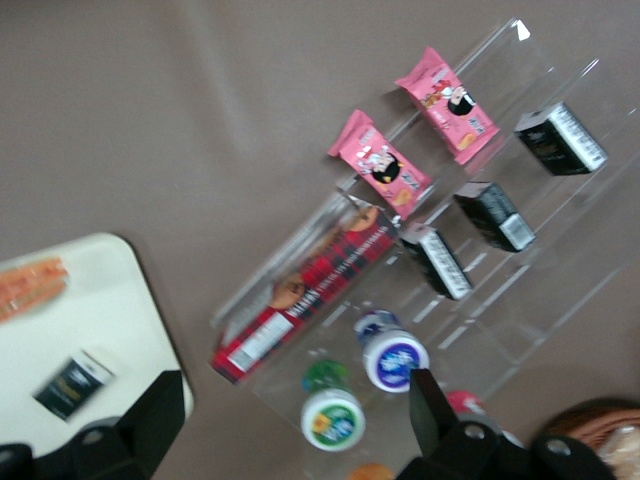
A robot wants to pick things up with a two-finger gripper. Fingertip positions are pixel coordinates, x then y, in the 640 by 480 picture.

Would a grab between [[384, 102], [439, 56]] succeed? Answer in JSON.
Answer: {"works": false, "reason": "off_balance"}

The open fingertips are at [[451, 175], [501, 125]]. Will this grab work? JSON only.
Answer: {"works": false, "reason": "off_balance"}

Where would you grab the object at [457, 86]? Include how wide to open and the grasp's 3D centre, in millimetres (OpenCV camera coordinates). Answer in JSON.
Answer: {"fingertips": [[416, 140], [471, 89]], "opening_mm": 88, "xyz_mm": [140, -147, 451]}

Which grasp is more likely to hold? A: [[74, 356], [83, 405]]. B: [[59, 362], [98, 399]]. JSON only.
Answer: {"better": "B", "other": "too_narrow"}

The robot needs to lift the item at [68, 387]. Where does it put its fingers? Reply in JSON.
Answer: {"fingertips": [[55, 362], [102, 399]]}

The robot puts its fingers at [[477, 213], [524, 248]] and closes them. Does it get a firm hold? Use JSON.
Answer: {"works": false, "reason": "finger_hits_object"}

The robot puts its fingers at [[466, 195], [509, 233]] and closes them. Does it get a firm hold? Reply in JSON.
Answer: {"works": false, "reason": "too_narrow"}

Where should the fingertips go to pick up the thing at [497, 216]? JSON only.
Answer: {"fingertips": [[470, 238], [511, 195]]}

